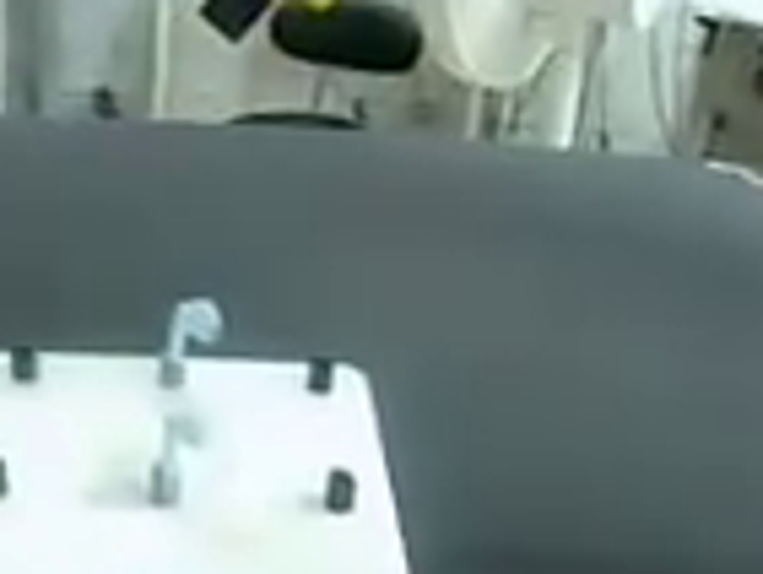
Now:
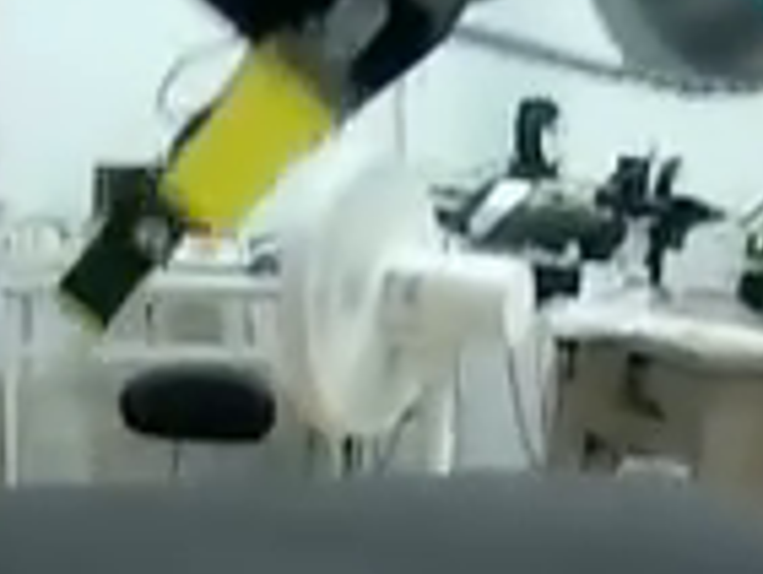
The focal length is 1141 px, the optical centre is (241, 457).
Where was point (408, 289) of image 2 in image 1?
out of view
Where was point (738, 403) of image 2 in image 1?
out of view
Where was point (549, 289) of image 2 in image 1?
out of view
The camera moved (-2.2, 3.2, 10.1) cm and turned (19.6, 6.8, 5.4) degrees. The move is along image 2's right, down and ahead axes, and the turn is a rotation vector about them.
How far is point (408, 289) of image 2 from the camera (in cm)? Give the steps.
Match in image 1: out of view, so can't triangulate
Depth ≈ 122.4 cm
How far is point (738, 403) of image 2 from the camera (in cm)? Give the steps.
Match in image 1: out of view, so can't triangulate
Depth ≈ 154.6 cm
